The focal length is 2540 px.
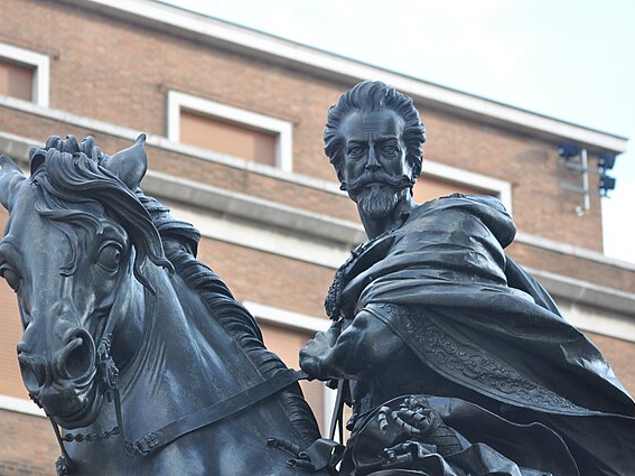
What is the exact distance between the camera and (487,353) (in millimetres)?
10315

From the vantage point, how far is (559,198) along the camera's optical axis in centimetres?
5289

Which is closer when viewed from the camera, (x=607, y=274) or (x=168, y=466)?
(x=168, y=466)

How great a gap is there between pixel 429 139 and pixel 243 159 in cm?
607

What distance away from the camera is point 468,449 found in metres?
10.0

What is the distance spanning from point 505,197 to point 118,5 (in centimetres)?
934

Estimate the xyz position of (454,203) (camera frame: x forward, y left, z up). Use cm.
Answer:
(1068, -57, 15)

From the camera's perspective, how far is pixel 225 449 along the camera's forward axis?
10046mm

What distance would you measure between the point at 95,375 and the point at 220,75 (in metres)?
38.7

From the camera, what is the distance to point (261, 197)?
4453cm

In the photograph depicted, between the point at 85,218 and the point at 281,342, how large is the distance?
33.4m

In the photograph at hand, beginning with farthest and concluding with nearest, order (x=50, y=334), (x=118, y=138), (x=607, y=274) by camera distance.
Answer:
1. (x=607, y=274)
2. (x=118, y=138)
3. (x=50, y=334)

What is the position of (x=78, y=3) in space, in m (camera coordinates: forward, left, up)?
(46.64, 4.38, 4.30)

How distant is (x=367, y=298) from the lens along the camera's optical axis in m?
10.3

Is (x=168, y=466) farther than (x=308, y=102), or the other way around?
(x=308, y=102)

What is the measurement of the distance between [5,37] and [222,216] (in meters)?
5.27

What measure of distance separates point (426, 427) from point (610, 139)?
139 ft

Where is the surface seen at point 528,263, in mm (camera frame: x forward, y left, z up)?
(48764, -4044, -495)

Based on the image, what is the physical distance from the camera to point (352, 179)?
426 inches

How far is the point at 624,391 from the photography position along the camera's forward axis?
10.6 m

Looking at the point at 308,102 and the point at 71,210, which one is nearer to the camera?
the point at 71,210

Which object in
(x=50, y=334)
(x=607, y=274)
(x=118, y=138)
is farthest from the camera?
(x=607, y=274)

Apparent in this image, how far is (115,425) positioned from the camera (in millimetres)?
9904
